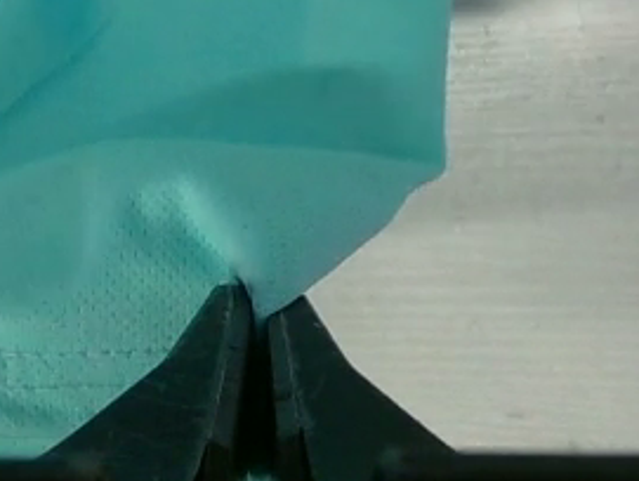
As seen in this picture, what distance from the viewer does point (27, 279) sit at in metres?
0.158

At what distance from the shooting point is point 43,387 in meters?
0.159

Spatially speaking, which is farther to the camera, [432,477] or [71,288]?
[71,288]

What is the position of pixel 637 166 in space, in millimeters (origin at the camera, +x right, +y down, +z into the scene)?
(81, -19, 240)

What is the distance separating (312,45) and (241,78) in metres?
0.019

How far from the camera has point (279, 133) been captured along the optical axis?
0.702ft

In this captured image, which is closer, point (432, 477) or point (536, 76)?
point (432, 477)

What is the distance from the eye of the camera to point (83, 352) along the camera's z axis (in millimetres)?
154

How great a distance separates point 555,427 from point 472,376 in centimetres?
2.9

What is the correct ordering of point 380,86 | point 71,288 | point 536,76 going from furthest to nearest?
point 536,76 > point 380,86 > point 71,288

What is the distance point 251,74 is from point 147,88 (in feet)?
0.094

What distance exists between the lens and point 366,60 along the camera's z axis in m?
0.212

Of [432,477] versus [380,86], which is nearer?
[432,477]

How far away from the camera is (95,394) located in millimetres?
155

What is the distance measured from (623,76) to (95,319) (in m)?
0.146

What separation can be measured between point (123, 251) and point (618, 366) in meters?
0.173

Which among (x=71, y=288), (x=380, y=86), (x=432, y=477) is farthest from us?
(x=380, y=86)

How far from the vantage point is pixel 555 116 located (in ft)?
0.789

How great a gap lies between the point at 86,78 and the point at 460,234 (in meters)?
0.113

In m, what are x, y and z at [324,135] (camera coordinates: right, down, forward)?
(0.001, -0.024, 0.211)

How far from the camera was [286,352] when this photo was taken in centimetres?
11.1

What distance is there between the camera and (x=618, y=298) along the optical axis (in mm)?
261

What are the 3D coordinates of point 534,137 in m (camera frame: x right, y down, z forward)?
(0.056, -0.027, 0.246)
